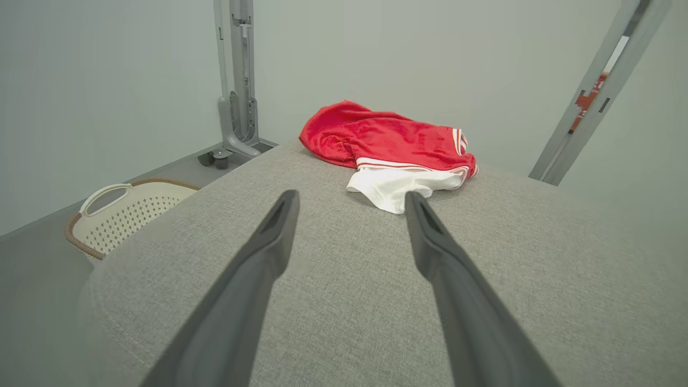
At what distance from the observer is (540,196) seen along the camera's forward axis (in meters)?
0.391

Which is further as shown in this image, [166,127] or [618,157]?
[166,127]

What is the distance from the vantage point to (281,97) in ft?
3.147

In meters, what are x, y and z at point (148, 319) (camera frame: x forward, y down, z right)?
(0.200, 0.107, -0.154)

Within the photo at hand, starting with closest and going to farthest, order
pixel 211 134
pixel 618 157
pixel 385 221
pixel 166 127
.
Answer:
pixel 385 221
pixel 618 157
pixel 166 127
pixel 211 134

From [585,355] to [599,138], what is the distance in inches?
26.11

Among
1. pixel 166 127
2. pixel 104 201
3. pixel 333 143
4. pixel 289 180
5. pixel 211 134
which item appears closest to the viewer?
pixel 289 180

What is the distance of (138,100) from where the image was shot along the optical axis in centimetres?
67.3

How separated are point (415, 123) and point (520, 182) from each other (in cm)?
19.6

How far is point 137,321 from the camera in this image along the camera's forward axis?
0.655 feet

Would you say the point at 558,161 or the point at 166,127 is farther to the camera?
the point at 166,127

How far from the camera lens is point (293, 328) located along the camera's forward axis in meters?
0.199

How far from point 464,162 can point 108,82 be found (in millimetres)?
794

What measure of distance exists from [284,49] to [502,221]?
841 millimetres

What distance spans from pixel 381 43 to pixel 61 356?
0.959 m

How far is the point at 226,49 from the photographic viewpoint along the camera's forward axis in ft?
2.826

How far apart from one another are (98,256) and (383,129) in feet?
1.849

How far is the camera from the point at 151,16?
636mm

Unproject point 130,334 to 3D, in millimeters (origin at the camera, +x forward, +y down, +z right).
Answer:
(195, 117, -166)

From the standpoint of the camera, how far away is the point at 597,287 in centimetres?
24.7

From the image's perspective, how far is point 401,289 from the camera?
0.228 metres

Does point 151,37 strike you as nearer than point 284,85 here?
Yes

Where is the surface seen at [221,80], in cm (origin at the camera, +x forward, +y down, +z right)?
(89.1, -35.9, -41.7)
